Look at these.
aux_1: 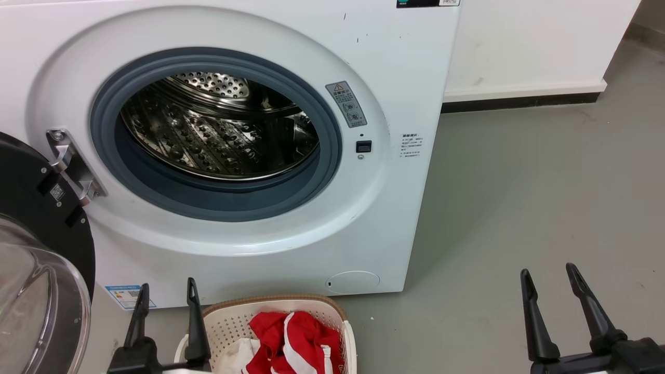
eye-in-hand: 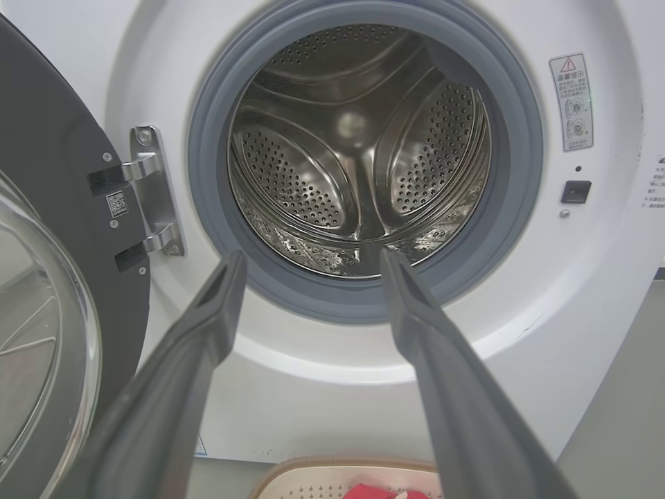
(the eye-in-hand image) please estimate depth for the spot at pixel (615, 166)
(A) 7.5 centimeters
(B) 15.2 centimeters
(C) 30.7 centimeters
(C) 30.7 centimeters

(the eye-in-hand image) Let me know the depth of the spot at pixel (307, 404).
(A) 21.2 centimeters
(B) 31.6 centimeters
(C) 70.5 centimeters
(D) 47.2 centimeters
(D) 47.2 centimeters

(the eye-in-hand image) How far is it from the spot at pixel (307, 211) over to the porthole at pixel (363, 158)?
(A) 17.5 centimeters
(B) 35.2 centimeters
(A) 17.5 centimeters

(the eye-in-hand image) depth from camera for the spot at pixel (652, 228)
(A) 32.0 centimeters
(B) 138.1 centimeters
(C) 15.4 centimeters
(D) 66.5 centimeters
(A) 32.0 centimeters

